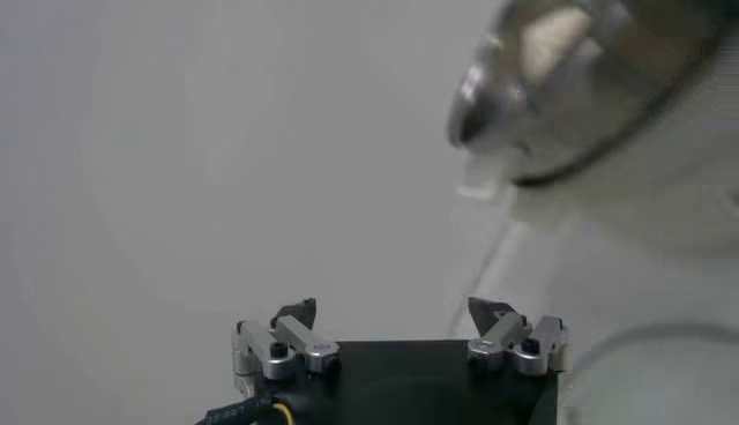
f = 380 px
Q: For the log: distance between the surface at (149, 183) and the surface at (662, 46)? Round it.
A: 26 in
Q: From the camera, how far is the surface at (152, 35)? Round it.
A: 23 in
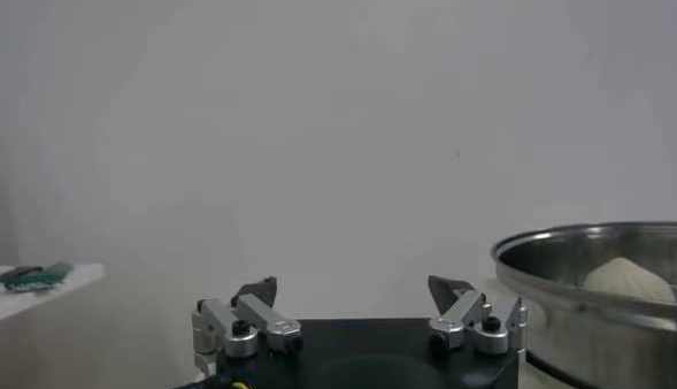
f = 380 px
Q: For the log: distance between the surface at (163, 258) and the surface at (184, 29)? Round it.
A: 16 in
Q: From the camera, how far is the surface at (163, 258)? Round it.
A: 26 in
